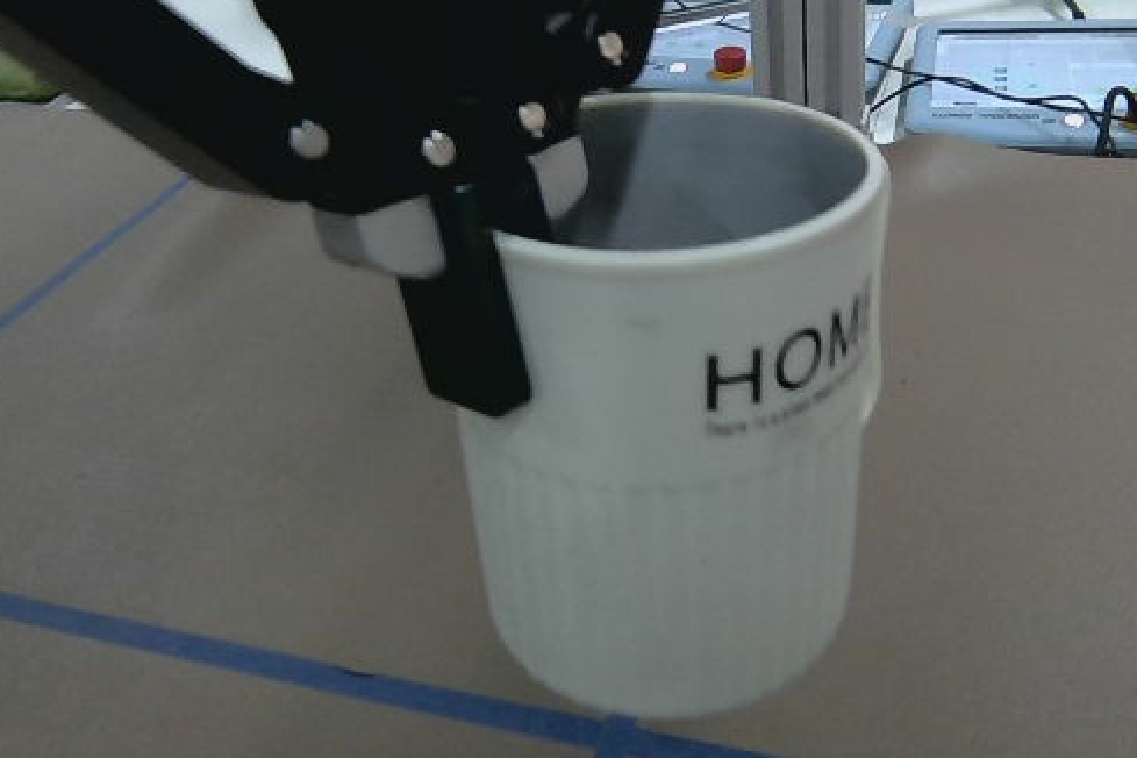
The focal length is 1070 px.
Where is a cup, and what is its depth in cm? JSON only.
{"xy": [663, 503], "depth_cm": 20.0}
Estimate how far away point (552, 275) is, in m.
0.184
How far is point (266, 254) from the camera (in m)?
0.610
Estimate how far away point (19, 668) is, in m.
0.379
